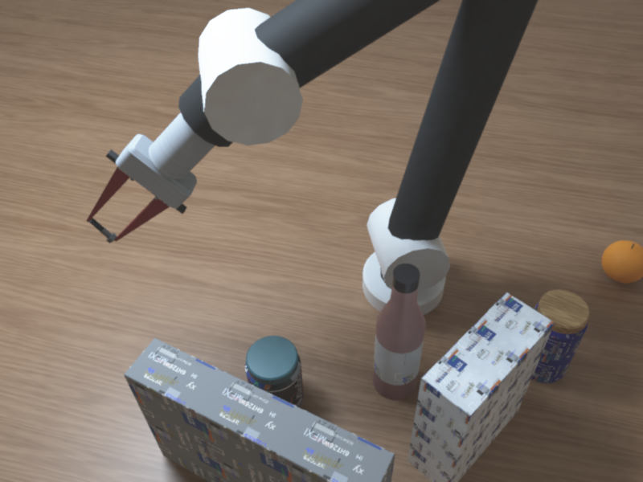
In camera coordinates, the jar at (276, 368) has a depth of 77.7 cm.
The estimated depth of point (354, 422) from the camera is 83.2 cm.
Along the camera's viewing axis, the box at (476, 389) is 63.7 cm out.
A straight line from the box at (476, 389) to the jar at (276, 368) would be 25.4 cm long.
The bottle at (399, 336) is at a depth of 74.8 cm.
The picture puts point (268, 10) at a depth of 160.7 cm.
